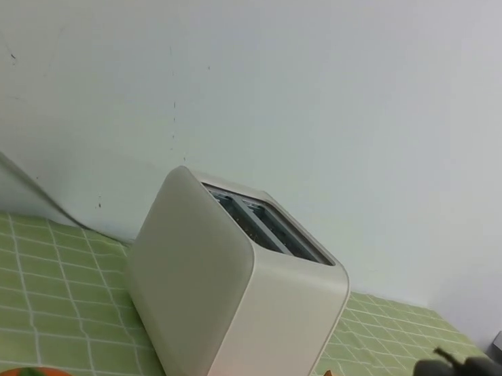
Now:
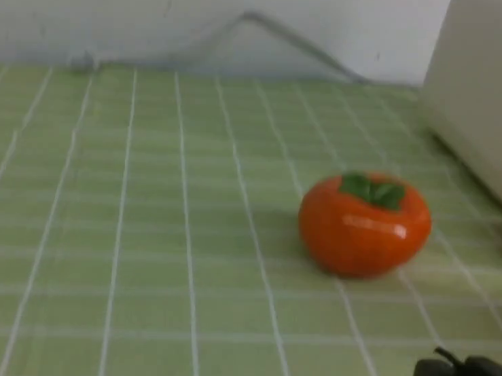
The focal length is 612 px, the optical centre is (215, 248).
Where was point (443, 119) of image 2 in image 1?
[137, 300]
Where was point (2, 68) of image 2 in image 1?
out of view
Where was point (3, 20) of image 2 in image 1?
out of view
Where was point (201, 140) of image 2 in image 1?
out of view
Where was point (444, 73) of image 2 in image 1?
[143, 258]
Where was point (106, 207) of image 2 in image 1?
out of view
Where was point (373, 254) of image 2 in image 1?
out of view
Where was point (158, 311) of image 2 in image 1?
out of view
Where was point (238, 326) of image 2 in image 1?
out of view
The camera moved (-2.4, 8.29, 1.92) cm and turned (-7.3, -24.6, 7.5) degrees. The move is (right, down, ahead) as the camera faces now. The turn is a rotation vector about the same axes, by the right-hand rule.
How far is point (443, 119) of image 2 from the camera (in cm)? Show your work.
Same point in image 1: (137, 300)
Lens distortion: small
Corrected for the turn = (137, 300) rotated by (7.3, 24.6, -7.5) degrees = (408, 214)
Disparity in y = 214 − 119 = 95 px
Pixels from centre = 214 − 248 = -34 px
Depth = (focal length × move down − pixels from centre × move ahead) / disparity = (612 × 8.29 − (-34) × 1.92) / 95 = (5073.48 − (-65.28)) / 95 = 5138.76 / 95 = 54.1 cm
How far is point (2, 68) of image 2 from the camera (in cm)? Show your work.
Same point in image 1: out of view, so can't triangulate
Estimated depth ≈ 67.1 cm
